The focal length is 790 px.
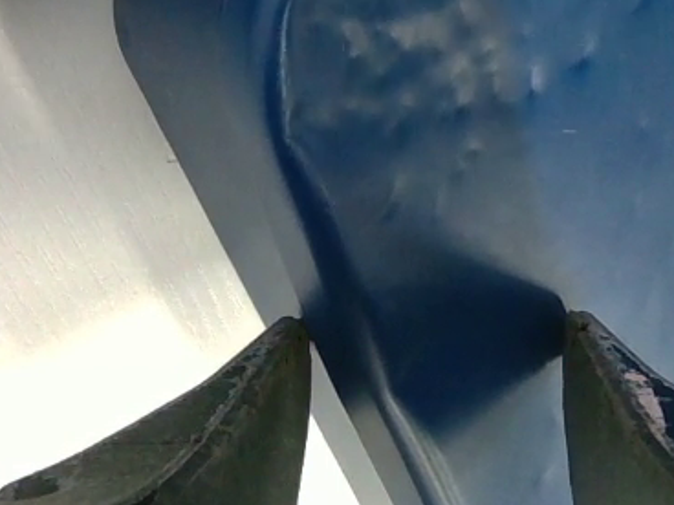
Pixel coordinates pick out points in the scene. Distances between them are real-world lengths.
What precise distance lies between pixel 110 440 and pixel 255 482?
2.0 centimetres

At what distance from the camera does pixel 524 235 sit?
0.128 meters

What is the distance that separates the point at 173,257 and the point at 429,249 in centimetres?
6.5

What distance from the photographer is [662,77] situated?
132mm

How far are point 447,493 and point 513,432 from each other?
0.052 ft

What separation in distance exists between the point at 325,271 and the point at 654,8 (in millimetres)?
71

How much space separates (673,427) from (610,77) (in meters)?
0.064

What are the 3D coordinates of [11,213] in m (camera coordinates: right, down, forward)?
(-0.057, -0.007, 0.149)

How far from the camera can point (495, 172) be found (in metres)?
0.122

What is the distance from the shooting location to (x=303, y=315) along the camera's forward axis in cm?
13.6

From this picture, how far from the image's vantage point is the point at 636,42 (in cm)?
12.7

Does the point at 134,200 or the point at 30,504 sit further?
the point at 134,200

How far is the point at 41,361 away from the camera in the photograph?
16.0 cm

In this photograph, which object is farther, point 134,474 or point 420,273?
point 420,273

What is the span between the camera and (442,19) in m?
0.110

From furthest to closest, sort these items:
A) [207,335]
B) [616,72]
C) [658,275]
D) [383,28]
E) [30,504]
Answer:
1. [207,335]
2. [658,275]
3. [616,72]
4. [383,28]
5. [30,504]

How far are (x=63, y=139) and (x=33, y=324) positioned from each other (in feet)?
0.116

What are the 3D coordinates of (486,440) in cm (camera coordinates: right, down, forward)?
(2.7, 3.3, 13.8)

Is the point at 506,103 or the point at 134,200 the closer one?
the point at 506,103

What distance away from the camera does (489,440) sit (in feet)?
0.454

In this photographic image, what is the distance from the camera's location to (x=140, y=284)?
16.4 centimetres

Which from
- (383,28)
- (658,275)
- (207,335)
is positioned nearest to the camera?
(383,28)

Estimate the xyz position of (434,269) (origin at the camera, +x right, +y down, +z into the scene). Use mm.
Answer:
(16, 3, 122)
